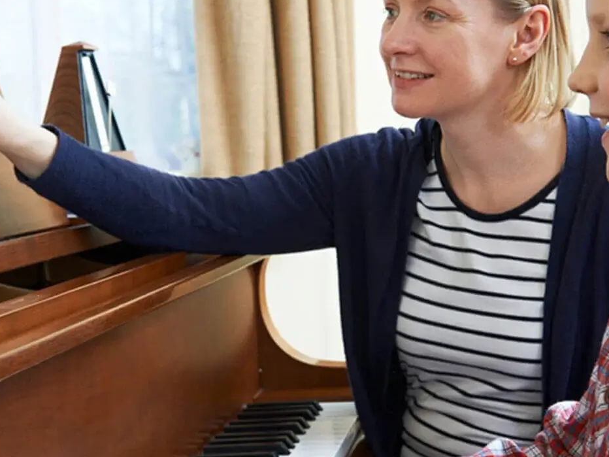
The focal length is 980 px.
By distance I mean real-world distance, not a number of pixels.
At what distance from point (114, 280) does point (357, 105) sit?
2083 mm

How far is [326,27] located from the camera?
224 cm

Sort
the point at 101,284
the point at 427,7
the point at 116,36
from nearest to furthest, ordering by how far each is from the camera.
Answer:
the point at 101,284
the point at 427,7
the point at 116,36

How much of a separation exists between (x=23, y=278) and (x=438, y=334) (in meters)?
0.55

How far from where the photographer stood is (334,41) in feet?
7.48

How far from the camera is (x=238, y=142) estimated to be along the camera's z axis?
2124 millimetres

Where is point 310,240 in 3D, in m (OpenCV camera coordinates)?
(0.01, 0.02, 1.42)

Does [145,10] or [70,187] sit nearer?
[70,187]

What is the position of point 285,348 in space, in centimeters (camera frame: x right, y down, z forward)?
(-3, 19, 151)

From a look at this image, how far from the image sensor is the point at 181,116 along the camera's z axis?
2.29 m

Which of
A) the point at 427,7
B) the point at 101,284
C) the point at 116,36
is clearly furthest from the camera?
the point at 116,36

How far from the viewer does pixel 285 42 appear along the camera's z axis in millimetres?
2182

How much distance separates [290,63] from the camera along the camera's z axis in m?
2.19

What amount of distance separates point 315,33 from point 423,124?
874mm

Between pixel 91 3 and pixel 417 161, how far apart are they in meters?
0.93

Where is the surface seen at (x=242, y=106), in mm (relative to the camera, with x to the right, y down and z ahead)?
(-132, -262, 2100)

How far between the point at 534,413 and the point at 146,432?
0.53 metres

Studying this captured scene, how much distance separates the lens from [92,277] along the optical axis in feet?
3.36

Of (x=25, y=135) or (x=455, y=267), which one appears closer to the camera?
(x=25, y=135)

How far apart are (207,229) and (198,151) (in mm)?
1060

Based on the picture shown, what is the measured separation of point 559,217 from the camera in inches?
50.0

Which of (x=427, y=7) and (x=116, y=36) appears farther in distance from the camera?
(x=116, y=36)

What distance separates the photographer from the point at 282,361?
4.96 ft
